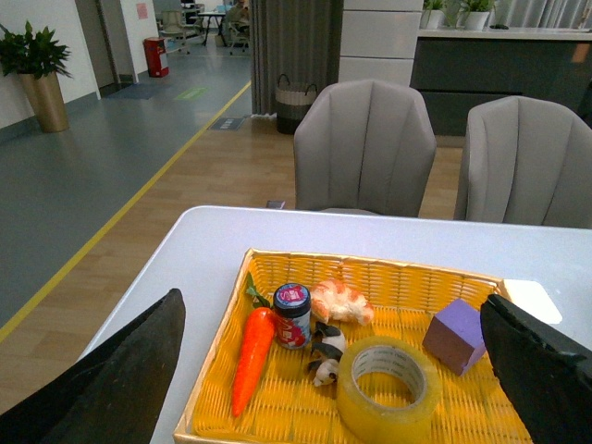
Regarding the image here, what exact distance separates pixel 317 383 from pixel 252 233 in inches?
15.10

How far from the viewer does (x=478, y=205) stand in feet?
3.205

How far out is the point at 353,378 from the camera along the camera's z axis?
1.301ft

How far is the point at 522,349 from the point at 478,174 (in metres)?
0.984

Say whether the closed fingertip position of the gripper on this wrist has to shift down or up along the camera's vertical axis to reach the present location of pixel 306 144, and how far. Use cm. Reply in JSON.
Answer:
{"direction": "up", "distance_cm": 25.3}

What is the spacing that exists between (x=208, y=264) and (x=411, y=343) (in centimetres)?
37.2

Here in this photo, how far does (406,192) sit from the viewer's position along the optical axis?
1.049m

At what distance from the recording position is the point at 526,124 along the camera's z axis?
96.0 cm

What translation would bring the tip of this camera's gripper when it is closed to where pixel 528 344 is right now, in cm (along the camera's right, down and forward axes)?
(4.2, 0.4, -2.1)

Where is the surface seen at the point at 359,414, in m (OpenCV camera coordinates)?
(0.065, 0.192, 0.375)

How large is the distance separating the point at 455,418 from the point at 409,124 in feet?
2.548

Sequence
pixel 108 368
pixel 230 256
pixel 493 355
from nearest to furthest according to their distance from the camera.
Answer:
1. pixel 108 368
2. pixel 493 355
3. pixel 230 256

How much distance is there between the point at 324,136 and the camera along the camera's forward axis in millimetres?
1048

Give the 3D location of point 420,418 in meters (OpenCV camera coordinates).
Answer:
(0.123, 0.190, 0.362)

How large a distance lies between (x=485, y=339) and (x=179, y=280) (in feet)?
1.952

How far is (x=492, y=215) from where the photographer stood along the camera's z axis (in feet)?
3.334

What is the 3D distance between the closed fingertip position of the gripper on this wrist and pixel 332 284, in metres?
0.416

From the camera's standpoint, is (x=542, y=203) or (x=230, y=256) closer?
(x=230, y=256)

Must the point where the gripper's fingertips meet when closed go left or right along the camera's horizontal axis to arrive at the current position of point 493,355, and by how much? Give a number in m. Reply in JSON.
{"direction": "right", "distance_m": 0.042}

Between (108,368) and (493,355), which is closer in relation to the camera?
(108,368)

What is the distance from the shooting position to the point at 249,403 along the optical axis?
420mm

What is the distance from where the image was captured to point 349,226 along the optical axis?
78.5 centimetres

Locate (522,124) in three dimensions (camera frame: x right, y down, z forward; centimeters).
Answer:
(59.6, -26.9, 96.2)

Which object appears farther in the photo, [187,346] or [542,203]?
[542,203]

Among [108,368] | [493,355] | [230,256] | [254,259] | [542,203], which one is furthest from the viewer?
[542,203]

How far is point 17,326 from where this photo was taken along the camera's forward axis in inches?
57.06

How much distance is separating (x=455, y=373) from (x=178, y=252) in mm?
509
